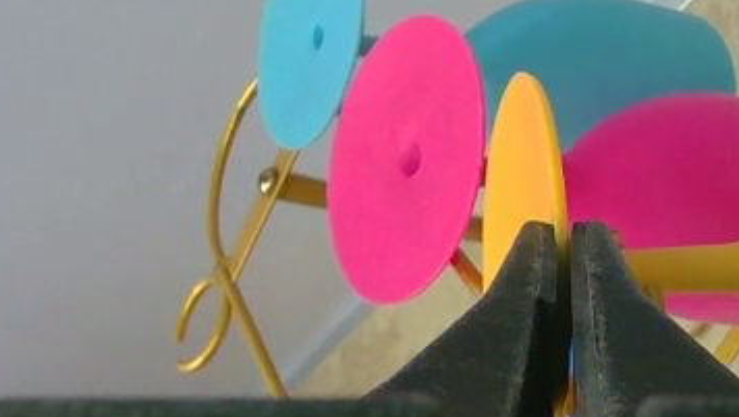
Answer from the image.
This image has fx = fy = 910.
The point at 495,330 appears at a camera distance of 3.8 inches.
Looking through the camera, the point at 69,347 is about 36.4 inches away.
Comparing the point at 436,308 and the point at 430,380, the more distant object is the point at 436,308.
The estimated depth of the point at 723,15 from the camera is 22.5 inches.
